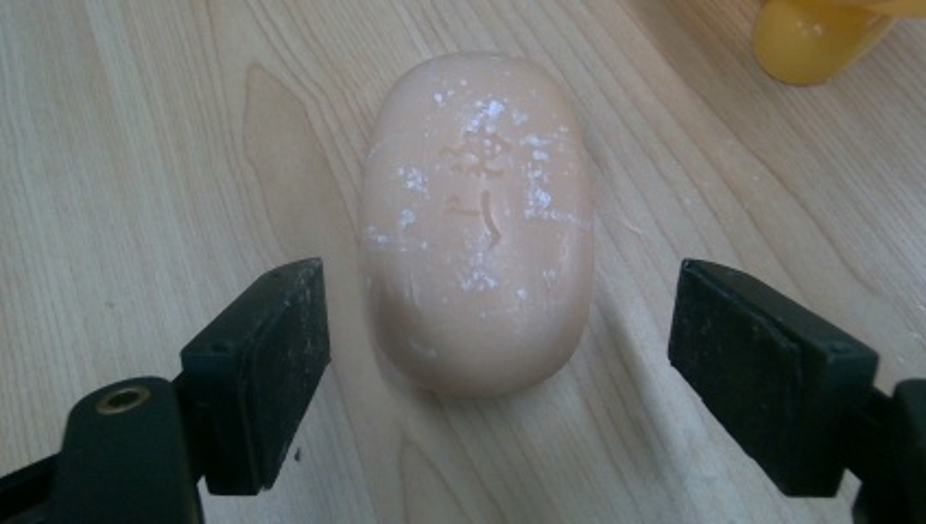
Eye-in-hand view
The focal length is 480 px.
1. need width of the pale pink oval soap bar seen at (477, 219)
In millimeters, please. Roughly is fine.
55
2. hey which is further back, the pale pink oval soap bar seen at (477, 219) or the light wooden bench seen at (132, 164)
light wooden bench
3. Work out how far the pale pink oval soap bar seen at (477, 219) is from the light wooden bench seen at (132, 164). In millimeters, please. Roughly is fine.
117
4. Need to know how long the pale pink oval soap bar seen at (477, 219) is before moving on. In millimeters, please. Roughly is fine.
87
